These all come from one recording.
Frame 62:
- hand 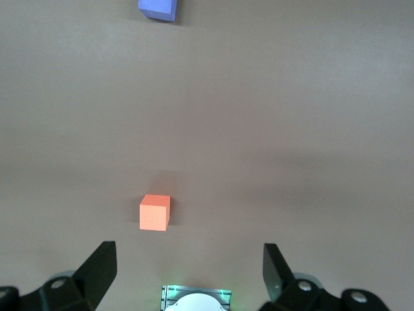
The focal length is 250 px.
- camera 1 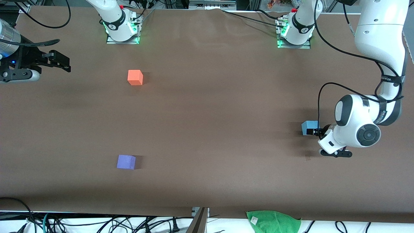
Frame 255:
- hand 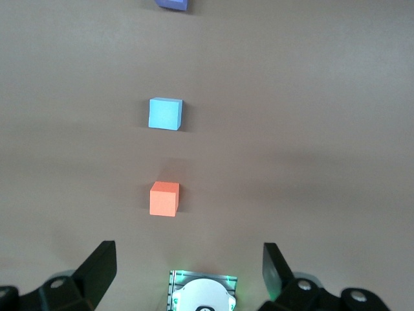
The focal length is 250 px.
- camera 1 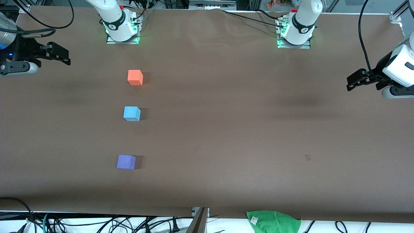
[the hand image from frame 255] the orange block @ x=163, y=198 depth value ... 23.0 inches
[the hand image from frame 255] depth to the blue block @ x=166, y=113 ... 20.6 inches
